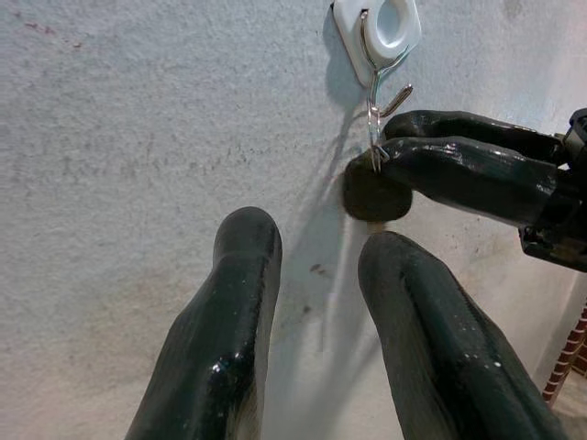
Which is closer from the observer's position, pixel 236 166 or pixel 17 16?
pixel 17 16

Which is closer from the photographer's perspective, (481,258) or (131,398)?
(131,398)

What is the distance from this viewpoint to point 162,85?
11.9 centimetres

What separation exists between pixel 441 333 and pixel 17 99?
0.117 meters

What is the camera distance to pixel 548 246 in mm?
146

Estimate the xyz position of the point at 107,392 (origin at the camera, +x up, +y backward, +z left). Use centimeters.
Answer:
(-7.4, -15.4, 7.9)

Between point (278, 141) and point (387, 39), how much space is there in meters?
0.064

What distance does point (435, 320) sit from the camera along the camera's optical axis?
2.47 inches

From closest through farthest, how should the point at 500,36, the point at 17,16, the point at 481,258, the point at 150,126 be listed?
the point at 17,16 < the point at 150,126 < the point at 500,36 < the point at 481,258

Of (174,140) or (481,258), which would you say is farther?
(481,258)

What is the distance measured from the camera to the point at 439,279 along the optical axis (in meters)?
0.070

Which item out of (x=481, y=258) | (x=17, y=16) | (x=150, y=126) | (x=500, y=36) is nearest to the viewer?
(x=17, y=16)

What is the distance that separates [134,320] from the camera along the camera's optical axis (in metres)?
0.148

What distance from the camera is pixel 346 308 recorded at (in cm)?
24.1

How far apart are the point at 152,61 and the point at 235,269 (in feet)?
0.258

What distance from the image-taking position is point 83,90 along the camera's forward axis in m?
0.106

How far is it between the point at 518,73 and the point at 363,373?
25.1 centimetres

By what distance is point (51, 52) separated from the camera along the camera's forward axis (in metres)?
0.098

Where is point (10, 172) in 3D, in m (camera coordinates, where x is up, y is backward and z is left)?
(0.013, -0.105, 0.081)

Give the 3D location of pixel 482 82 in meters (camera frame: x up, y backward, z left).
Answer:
(0.086, -0.236, -0.120)

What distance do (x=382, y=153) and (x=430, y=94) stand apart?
0.260ft

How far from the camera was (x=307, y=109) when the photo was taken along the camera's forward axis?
159mm

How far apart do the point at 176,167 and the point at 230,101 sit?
0.102 feet
